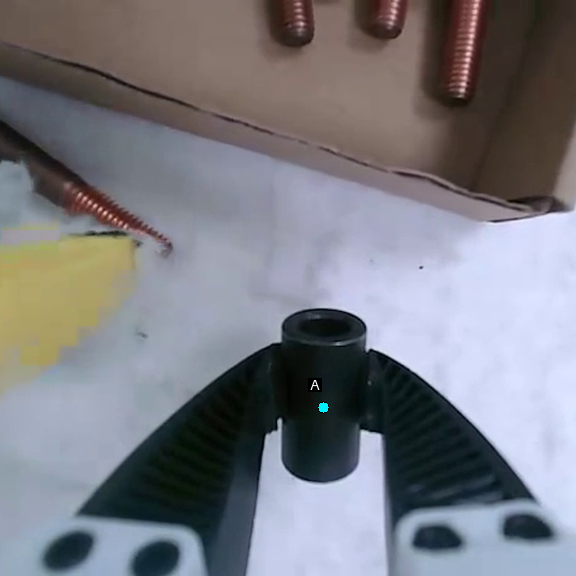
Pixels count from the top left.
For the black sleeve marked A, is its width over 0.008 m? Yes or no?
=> yes
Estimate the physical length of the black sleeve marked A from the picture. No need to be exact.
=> approximately 0.04 m
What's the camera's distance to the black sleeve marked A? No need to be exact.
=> approximately 0.12 m
